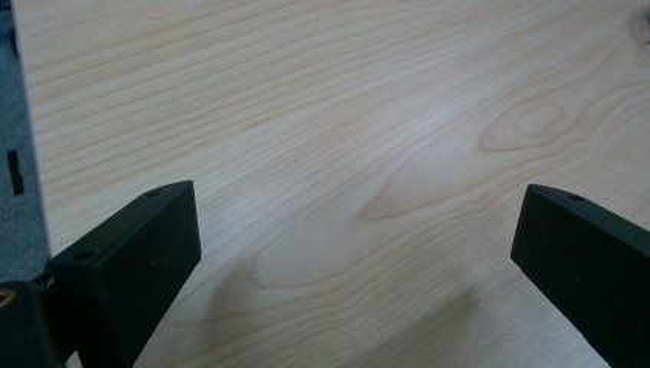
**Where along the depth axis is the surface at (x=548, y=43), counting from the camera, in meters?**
approx. 0.162 meters

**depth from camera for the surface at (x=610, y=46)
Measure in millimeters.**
approx. 162 millimeters

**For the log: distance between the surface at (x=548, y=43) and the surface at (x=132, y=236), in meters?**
approx. 0.194 meters

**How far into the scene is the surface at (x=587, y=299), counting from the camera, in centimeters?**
approx. 6.9 centimeters

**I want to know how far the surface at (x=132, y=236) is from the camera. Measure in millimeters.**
approx. 64 millimeters

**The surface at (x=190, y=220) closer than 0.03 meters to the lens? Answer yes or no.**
no

